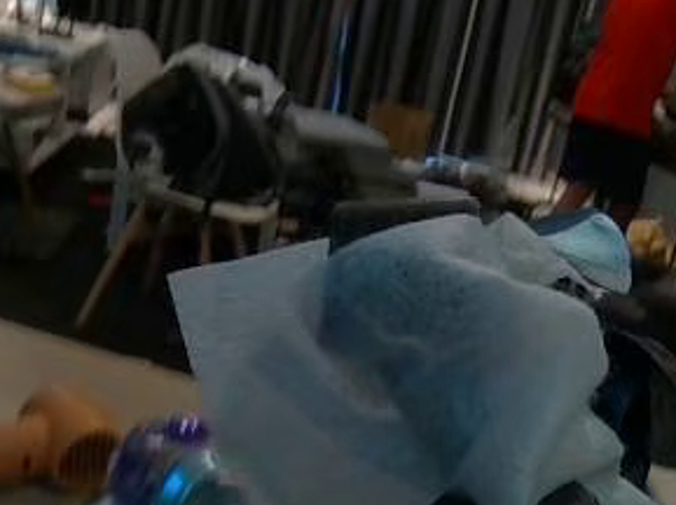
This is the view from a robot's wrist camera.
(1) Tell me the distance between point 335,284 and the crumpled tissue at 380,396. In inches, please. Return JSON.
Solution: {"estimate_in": 0.7}
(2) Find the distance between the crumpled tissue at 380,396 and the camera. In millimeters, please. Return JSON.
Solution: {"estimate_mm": 115}
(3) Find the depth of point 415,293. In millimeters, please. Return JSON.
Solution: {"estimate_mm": 115}
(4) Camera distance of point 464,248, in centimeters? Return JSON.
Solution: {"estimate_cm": 12.6}
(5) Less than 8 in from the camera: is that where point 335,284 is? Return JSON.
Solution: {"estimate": true}
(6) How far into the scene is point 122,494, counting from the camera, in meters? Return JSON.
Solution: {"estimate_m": 0.416}
